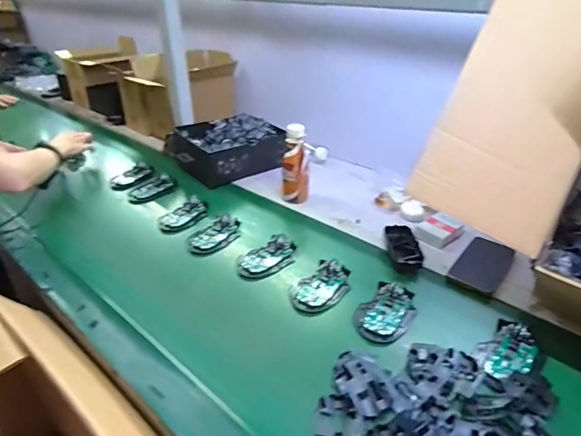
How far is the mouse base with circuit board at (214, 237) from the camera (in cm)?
75.9
